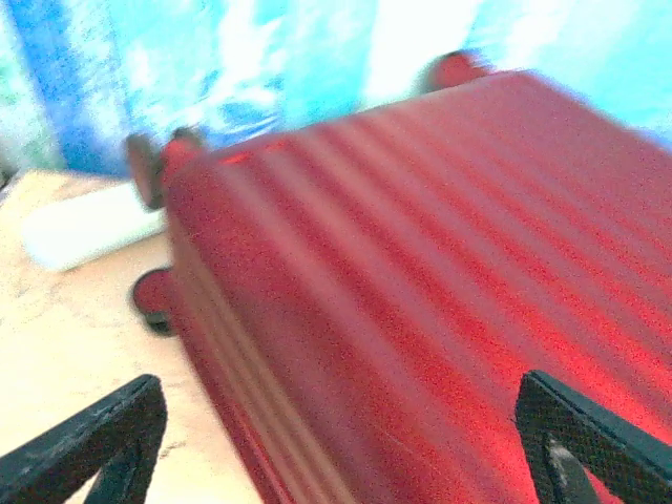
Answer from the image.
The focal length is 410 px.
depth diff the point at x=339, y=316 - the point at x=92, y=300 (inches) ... -9.4
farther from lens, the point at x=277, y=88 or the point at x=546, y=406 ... point at x=277, y=88
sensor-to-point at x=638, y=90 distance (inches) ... 19.7
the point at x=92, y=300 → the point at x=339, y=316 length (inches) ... 14.0
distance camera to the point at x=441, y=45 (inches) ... 18.0
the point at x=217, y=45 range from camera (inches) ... 17.8
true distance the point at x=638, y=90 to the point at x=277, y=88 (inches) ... 17.5
